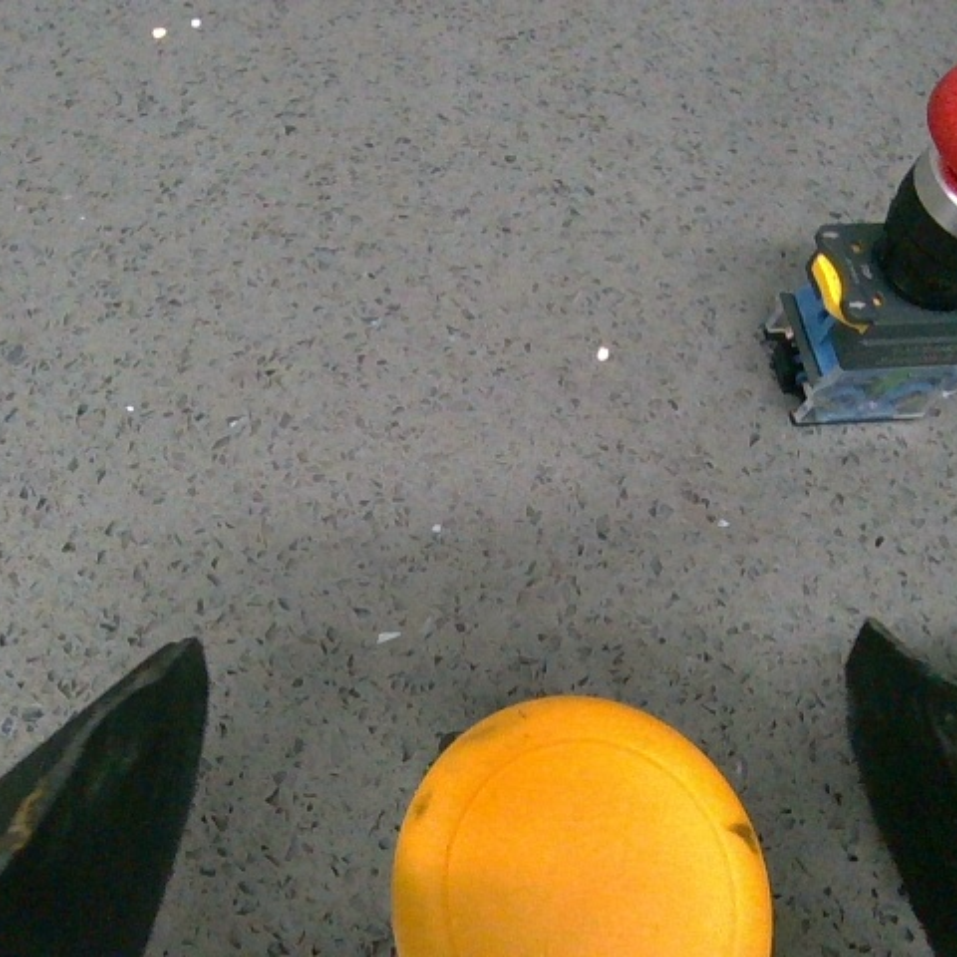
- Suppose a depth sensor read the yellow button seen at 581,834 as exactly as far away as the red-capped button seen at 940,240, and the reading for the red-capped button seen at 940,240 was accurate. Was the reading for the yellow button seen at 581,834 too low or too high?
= too high
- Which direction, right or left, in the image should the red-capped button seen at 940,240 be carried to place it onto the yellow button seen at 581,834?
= left
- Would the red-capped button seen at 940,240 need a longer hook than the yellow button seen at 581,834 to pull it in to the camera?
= yes
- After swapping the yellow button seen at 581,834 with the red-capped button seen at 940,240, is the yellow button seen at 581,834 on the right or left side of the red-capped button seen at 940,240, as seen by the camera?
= right
